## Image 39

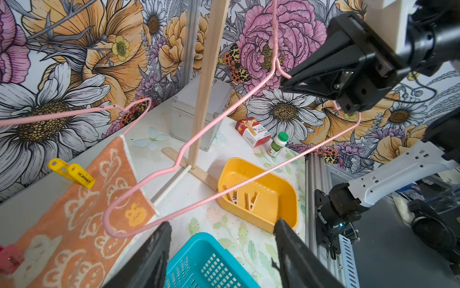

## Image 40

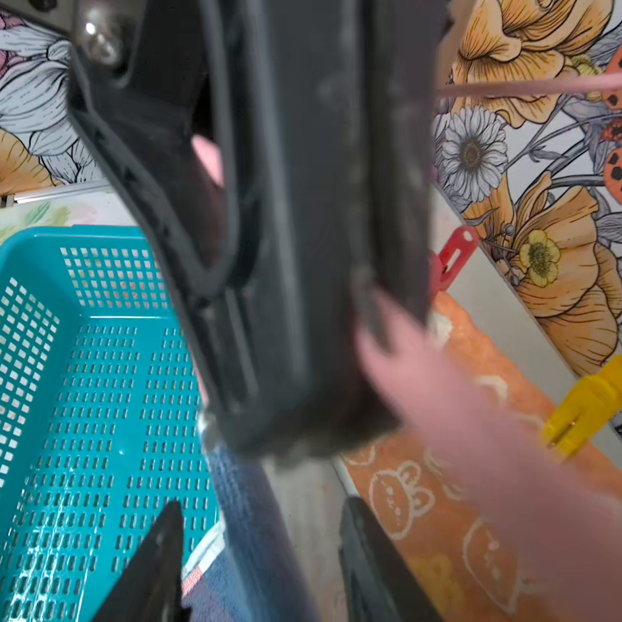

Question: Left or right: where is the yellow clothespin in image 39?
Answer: left

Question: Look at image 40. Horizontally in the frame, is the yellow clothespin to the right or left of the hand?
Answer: right

